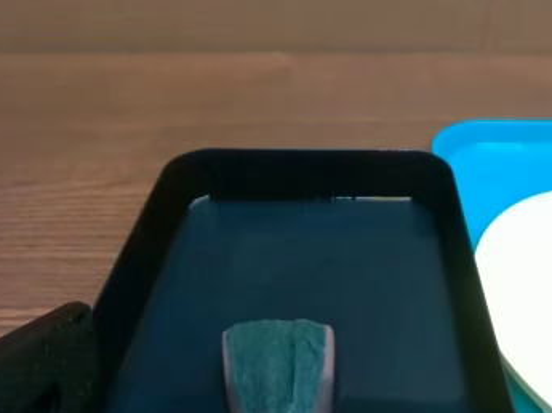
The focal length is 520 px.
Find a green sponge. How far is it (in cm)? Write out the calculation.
Position in the image: (279, 352)
Edges: (226, 376), (332, 376)
Size in the image = 332 − 226 = 106 px
True size ≈ 4.7 cm
Depth = focal length × true size / size in the image = 520 × 4.7 / 106 = 23.1 cm
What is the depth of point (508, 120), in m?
0.47
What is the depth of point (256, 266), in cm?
31.7
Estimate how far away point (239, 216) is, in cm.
35.5
